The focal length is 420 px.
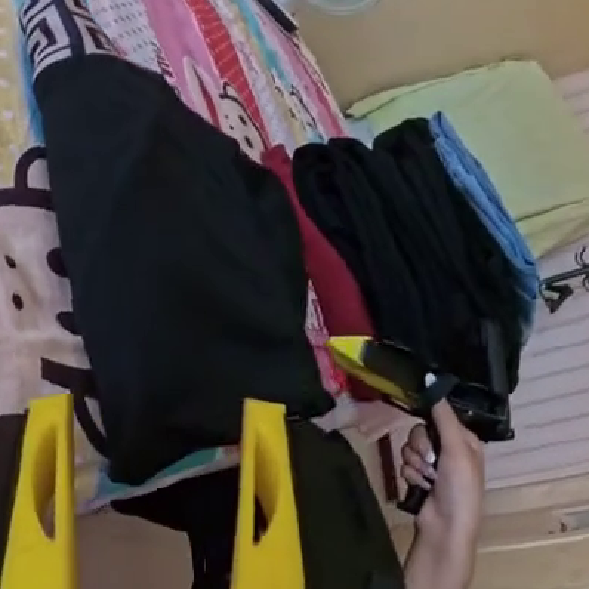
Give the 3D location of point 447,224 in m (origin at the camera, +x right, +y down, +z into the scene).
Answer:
(0.201, -0.096, 0.551)

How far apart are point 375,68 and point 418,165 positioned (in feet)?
6.098

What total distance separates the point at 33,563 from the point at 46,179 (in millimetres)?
213

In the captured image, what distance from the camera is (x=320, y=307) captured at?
1.811ft

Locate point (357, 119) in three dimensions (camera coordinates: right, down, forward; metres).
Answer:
(0.387, -0.978, 2.336)

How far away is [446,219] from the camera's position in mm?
552

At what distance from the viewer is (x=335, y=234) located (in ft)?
1.859

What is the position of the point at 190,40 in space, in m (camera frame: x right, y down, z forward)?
(-0.122, -0.379, 0.561)

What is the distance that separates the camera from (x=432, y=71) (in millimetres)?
2245

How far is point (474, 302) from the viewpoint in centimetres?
53.9

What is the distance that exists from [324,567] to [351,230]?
511 millimetres

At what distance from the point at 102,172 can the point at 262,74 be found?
69.9 cm

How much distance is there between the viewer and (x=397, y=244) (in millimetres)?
562

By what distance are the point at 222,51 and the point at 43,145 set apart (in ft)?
1.806

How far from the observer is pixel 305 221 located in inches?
22.07

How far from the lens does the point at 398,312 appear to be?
547 mm

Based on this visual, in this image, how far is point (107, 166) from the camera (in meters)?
0.217

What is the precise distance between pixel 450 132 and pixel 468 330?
298 mm
